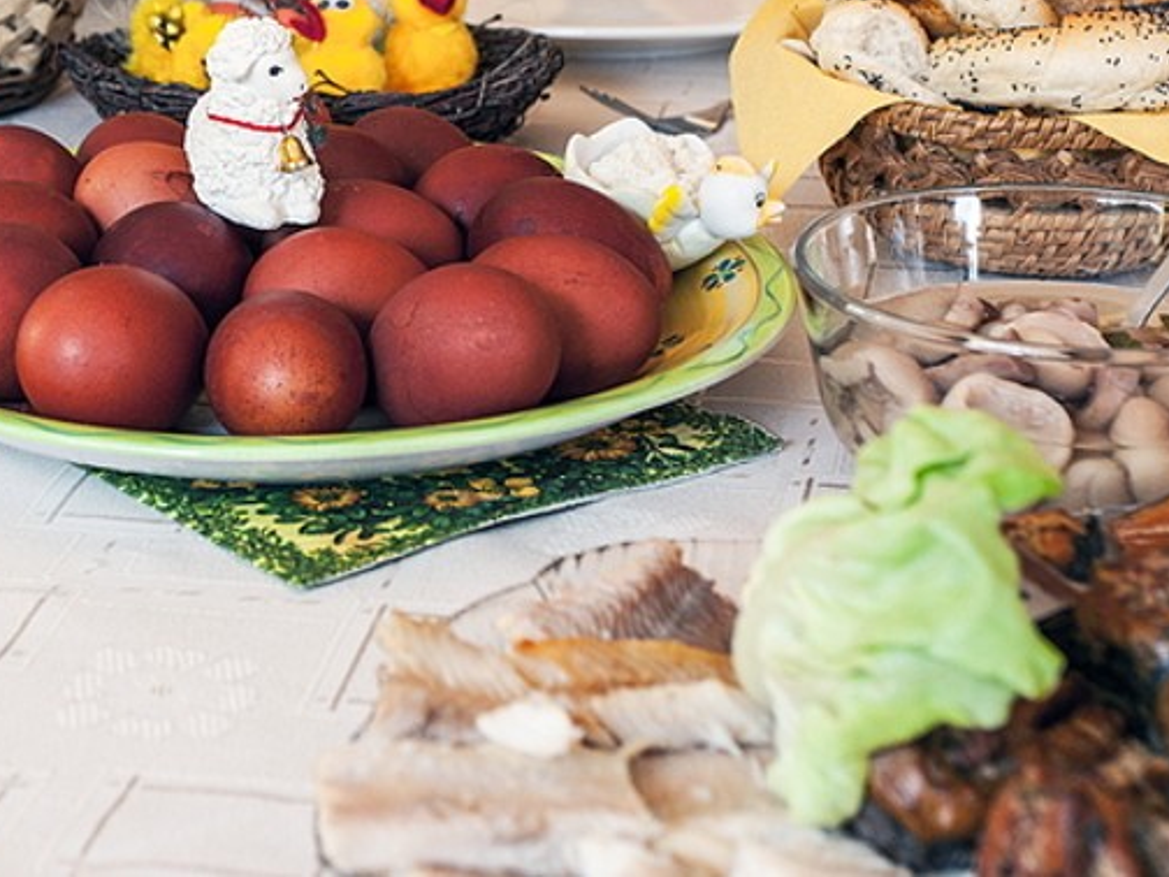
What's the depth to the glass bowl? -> About 121 cm
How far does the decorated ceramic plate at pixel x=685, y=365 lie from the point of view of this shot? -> About 125 cm
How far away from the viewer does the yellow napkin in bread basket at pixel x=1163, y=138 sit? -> About 136 cm
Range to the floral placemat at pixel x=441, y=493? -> About 122 cm
